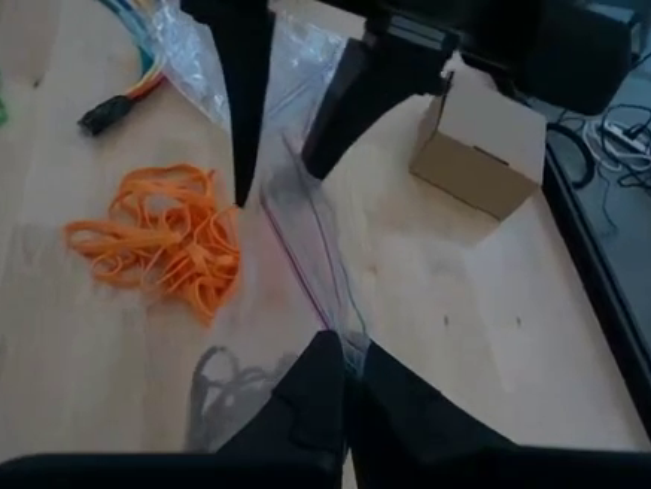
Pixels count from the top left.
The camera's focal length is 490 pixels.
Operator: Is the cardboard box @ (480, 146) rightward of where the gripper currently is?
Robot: Yes.
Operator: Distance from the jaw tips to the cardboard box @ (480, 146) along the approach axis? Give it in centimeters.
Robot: 32.5
